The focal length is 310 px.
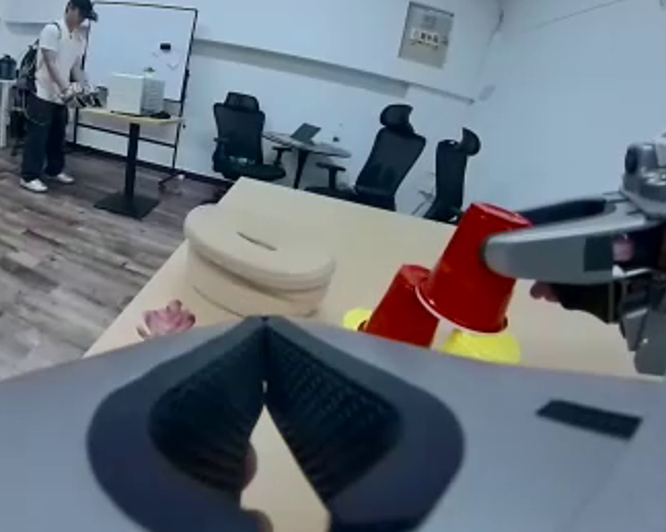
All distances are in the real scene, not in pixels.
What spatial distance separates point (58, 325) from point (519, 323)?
1.481 metres

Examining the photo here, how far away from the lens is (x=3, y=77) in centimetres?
167.1

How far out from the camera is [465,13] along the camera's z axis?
88.39 inches

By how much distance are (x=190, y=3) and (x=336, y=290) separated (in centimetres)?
308.4

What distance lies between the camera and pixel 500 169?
2406 millimetres

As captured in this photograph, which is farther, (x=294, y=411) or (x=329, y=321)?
(x=329, y=321)

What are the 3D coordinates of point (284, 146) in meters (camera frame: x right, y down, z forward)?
(-0.371, -0.951, 2.357)

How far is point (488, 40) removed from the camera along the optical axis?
2.378 meters

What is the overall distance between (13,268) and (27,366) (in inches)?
25.60

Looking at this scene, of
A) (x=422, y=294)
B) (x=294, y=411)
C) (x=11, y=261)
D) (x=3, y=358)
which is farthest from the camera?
(x=11, y=261)

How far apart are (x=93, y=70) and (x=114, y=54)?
303 millimetres

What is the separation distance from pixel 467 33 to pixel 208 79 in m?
2.540

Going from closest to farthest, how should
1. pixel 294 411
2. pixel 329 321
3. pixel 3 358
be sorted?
1. pixel 294 411
2. pixel 329 321
3. pixel 3 358

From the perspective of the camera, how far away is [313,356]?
0.092m

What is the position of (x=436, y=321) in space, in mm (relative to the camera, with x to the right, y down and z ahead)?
(87, 48, 276)

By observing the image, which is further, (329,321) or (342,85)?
(342,85)

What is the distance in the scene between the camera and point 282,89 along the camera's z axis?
2509mm

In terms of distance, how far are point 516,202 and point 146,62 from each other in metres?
3.351

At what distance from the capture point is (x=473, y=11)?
223.8cm

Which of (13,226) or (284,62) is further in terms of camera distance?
(284,62)

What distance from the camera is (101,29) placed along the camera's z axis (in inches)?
71.29

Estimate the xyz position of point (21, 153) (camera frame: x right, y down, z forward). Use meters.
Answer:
(-3.089, -0.916, 1.983)

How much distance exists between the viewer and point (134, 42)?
192.9cm
